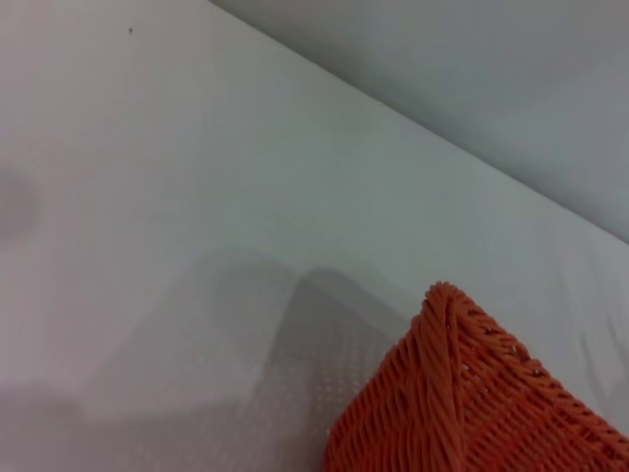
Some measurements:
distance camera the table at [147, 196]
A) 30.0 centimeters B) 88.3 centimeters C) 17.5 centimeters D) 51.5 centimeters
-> A
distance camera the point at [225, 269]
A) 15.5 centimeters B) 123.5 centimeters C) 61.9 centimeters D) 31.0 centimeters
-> D
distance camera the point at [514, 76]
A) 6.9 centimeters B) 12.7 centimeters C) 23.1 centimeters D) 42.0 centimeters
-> D
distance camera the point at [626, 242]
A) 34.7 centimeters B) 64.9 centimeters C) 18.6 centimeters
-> B
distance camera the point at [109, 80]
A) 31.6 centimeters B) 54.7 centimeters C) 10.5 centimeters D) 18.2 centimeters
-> A
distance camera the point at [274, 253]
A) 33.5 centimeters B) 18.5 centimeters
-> A
